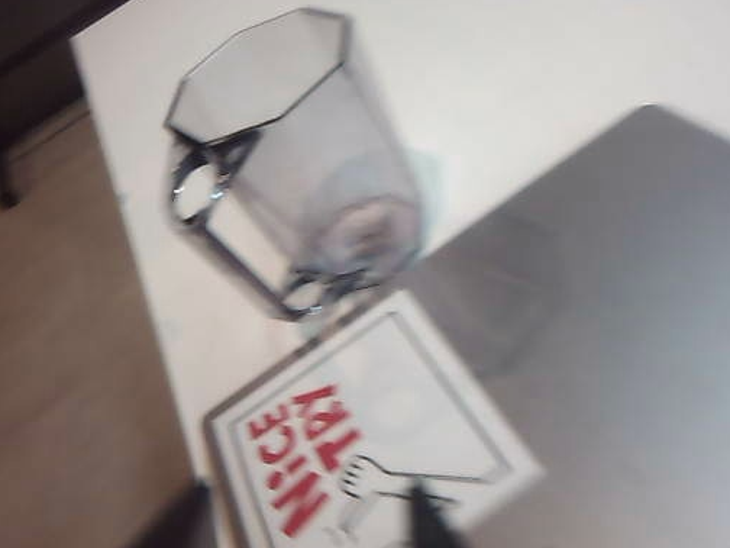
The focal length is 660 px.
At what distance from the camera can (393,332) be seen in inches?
9.74

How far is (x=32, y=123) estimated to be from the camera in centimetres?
267.6

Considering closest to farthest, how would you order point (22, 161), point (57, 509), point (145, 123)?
point (145, 123) → point (57, 509) → point (22, 161)

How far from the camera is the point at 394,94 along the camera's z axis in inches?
15.37

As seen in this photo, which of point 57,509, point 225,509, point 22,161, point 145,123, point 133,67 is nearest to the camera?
point 225,509

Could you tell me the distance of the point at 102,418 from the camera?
1.443 m

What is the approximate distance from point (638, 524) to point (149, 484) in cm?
124.4

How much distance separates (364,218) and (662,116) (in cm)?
12.5

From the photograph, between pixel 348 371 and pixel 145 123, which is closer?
pixel 348 371

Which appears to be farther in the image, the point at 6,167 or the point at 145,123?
the point at 6,167

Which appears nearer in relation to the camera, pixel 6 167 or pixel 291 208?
pixel 291 208

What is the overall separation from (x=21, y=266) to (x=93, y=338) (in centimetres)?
57.4

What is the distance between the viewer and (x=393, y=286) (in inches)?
10.25

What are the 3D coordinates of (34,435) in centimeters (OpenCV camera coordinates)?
(-73.5, 35.8, 150.1)

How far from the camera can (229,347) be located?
1.016ft

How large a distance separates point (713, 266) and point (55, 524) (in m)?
1.398

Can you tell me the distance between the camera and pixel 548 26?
1.209 feet

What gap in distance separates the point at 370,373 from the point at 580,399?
0.075m

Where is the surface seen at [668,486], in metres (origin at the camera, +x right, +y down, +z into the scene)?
(0.080, 0.056, 0.176)

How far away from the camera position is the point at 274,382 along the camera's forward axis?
258 millimetres

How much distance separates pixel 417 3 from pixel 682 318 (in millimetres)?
324

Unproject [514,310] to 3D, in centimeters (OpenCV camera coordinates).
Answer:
(5.3, 1.3, 23.1)

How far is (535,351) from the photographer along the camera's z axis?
218 millimetres
